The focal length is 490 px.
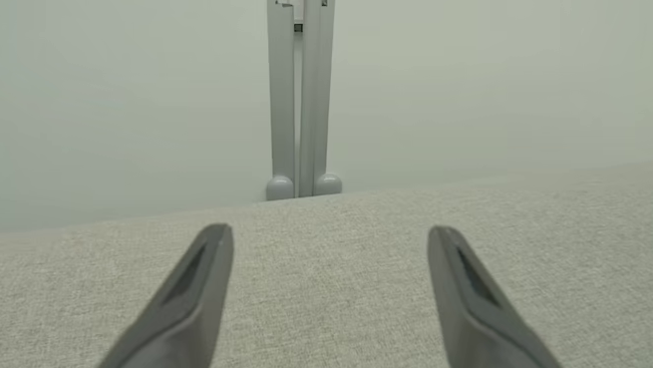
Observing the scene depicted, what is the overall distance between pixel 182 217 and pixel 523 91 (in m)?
0.563

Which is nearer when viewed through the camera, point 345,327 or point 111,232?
point 345,327

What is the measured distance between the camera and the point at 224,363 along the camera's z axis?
0.722ft

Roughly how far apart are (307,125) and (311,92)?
4.5cm

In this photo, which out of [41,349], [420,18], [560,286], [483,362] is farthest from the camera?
[420,18]

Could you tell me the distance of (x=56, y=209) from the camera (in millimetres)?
619

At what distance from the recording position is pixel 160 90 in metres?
0.592

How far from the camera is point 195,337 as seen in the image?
0.078m

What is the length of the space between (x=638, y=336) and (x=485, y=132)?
1.713 ft

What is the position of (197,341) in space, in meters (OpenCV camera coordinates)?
(-0.021, 0.026, 0.078)

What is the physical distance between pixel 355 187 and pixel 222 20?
0.963 ft

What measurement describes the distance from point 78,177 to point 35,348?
0.431m

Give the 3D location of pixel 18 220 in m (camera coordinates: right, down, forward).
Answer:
(-0.396, 0.047, 0.608)

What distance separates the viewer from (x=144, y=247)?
1.013 feet

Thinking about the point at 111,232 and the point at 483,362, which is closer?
the point at 483,362

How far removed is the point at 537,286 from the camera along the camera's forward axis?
279 millimetres

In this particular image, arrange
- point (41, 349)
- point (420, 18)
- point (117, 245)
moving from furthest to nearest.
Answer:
point (420, 18)
point (117, 245)
point (41, 349)

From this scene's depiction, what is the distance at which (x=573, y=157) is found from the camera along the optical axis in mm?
808

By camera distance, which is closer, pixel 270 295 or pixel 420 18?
pixel 270 295

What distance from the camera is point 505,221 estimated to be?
1.152 feet

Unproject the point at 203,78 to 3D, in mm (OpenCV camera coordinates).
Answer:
(-150, -129, 600)

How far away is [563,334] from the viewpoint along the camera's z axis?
9.64 inches
